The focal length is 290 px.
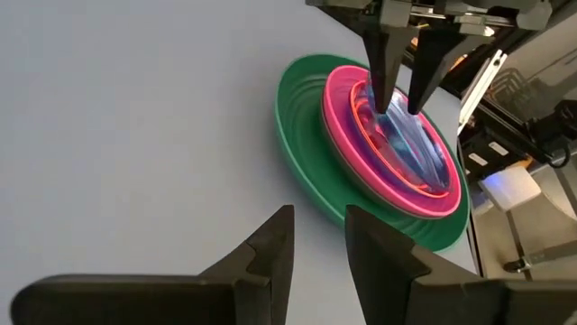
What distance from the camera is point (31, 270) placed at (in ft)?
0.484

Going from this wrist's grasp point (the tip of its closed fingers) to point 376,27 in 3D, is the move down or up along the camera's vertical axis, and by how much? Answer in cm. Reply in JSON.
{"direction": "up", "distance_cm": 12.0}

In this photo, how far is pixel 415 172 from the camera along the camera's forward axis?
283mm

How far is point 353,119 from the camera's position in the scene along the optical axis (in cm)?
27.4

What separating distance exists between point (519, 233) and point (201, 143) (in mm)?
2237

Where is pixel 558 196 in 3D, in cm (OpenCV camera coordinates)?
(162.6, 18.4, 175.7)

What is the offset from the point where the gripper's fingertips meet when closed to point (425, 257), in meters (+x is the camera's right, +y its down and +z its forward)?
(0.021, 0.002, -0.043)

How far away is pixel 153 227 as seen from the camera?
18.7 centimetres

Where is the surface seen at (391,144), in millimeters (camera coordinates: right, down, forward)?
(100, -21, 290)

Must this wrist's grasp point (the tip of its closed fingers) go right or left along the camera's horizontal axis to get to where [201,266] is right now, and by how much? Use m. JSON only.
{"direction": "left", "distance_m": 0.068}

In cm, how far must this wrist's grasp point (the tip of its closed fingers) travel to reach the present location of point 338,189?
16.3

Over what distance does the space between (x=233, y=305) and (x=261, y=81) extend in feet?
0.995

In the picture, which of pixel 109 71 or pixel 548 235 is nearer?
pixel 109 71

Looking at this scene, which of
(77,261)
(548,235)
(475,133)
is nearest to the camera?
(77,261)

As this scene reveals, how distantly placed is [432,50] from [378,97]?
0.060 metres

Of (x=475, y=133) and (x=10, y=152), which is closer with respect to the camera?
(x=10, y=152)

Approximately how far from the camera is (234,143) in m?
0.255

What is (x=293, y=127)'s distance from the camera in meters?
0.277

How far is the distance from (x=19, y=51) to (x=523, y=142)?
75.6 centimetres

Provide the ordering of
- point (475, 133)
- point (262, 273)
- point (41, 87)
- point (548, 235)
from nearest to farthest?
point (262, 273)
point (41, 87)
point (475, 133)
point (548, 235)

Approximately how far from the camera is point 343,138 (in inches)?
9.98

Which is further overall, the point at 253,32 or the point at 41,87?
the point at 253,32

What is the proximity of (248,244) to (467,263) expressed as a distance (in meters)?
0.331

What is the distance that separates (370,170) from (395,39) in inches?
4.06

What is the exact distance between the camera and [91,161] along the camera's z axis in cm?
18.9

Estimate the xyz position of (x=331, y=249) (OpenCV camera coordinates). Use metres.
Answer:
(0.034, 0.070, 0.243)

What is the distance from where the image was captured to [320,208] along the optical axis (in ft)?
0.775
